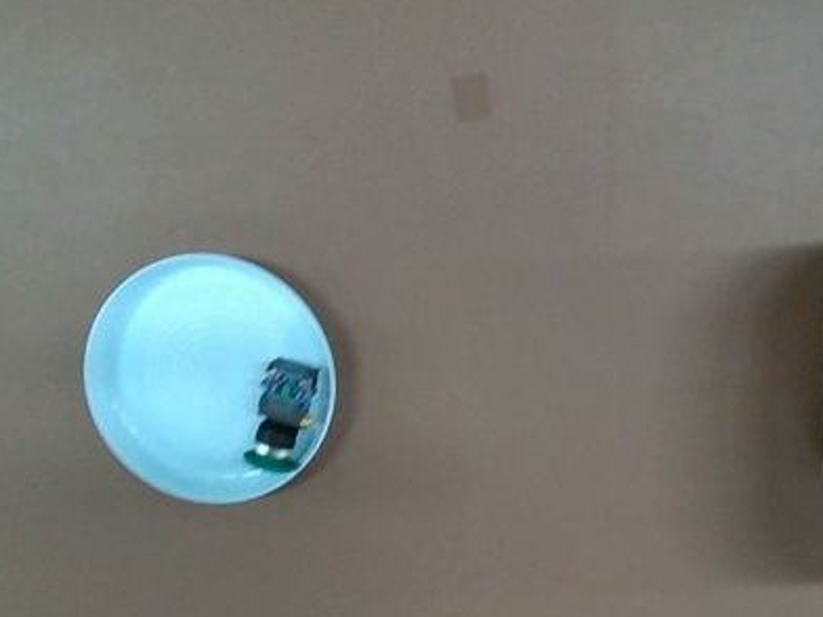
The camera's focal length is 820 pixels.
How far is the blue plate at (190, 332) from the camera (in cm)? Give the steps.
True size ≈ 18.7 cm
Opposite edges: (85, 378), (334, 378)
Size in pixels = 334 − 85 = 249 px
Depth = focal length × true size ÷ size in pixels = 820 × 18.7 ÷ 249 = 61.6 cm
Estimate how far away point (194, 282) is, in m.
0.593
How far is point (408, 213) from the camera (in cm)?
57.8
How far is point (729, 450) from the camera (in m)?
0.601
